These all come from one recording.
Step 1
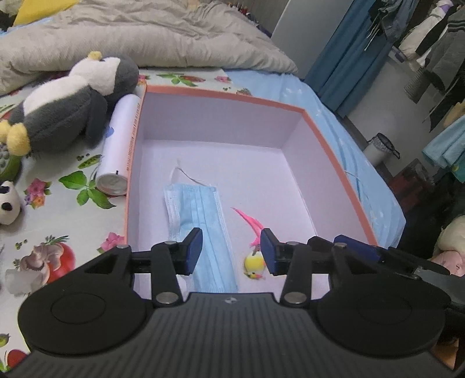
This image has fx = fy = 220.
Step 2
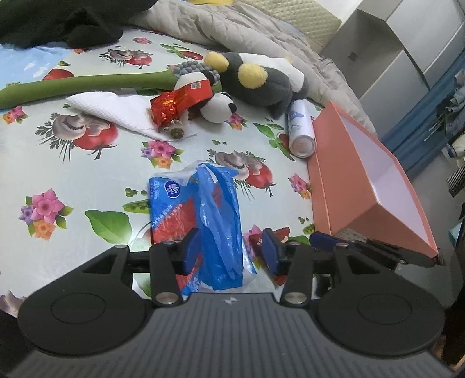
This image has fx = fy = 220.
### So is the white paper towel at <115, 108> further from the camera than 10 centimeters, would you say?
Yes.

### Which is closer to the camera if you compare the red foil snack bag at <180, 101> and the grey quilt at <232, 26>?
The red foil snack bag.

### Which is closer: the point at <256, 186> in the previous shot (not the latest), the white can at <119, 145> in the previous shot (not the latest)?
The white can at <119, 145> in the previous shot (not the latest).

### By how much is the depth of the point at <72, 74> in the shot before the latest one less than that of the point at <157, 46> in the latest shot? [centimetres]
18.4 centimeters.

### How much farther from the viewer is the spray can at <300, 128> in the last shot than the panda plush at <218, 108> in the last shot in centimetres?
10.0 centimeters.

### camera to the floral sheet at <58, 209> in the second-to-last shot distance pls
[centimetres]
25.0 centimeters.

